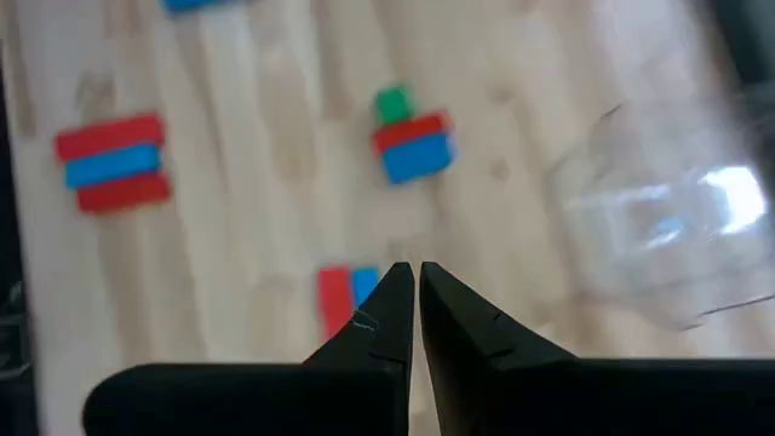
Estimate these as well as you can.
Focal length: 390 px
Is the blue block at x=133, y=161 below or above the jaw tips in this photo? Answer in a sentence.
In the photo, the blue block at x=133, y=161 is above the jaw tips.

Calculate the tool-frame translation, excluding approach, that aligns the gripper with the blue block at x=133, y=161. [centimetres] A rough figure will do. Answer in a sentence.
The alignment correction needed for the blue block at x=133, y=161 in the end effector's frame is 23 centimeters left and 2 centimeters down.

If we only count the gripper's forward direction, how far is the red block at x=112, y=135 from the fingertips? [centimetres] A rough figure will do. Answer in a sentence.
Counting only the direction the gripper points, the red block at x=112, y=135 is ahead of the jaw tips by 26 centimeters.

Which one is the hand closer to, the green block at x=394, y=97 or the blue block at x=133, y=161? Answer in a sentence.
Of the green block at x=394, y=97 and the blue block at x=133, y=161, the one the claw is nearest to is the green block.

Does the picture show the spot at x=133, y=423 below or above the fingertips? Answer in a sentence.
In the picture, the spot at x=133, y=423 is below the fingertips.

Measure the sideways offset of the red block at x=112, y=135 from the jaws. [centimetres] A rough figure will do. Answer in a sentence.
Measured sideways from the fingers, the position of the red block at x=112, y=135 is 26 centimeters left.

